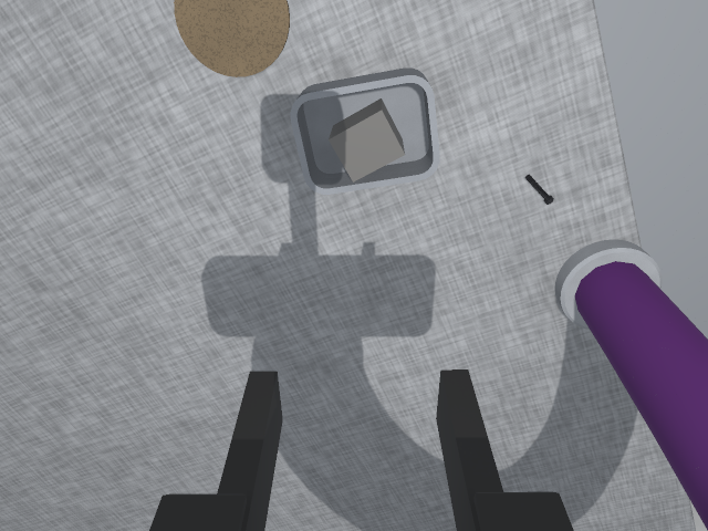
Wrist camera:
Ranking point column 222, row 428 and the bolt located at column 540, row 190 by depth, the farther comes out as point column 222, row 428.
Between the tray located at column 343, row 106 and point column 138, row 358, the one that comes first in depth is the tray located at column 343, row 106.
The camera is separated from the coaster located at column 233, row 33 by 38.6 centimetres.
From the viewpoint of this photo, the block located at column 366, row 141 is 37.6 centimetres away.
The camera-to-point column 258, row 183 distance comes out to 44.7 centimetres.
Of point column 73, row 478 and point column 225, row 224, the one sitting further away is point column 73, row 478.
